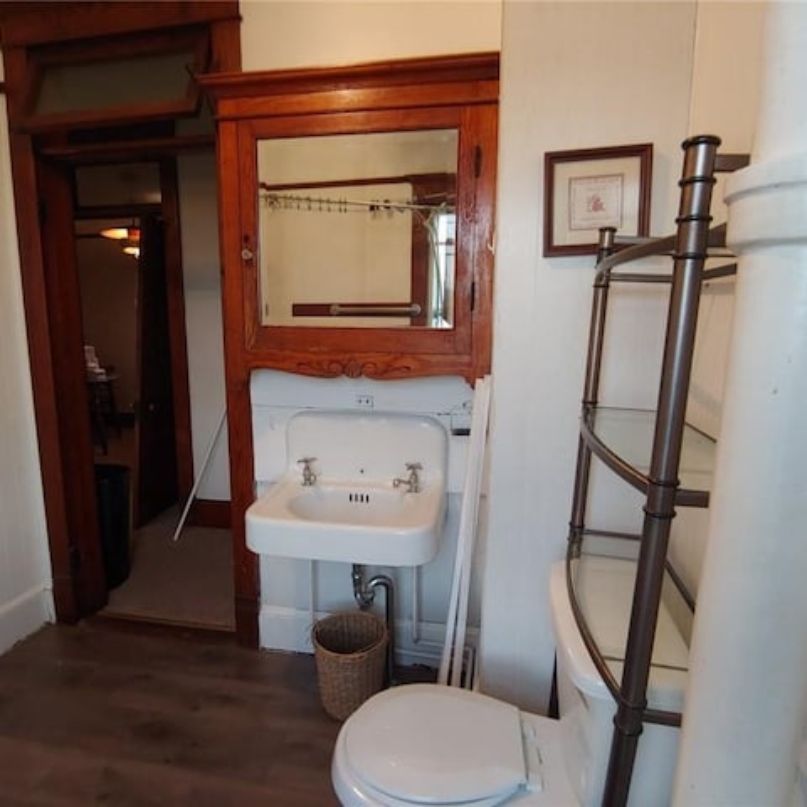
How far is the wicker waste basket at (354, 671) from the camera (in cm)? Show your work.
Opposite edges: (342, 610), (342, 721)
Real span ≈ 37.1 cm
Apparent span = 721 - 610 = 111 px
Focal length ≈ 540 px
Distance from the camera = focal length × real span / apparent span = 540 × 37.1 / 111 = 180.5 cm
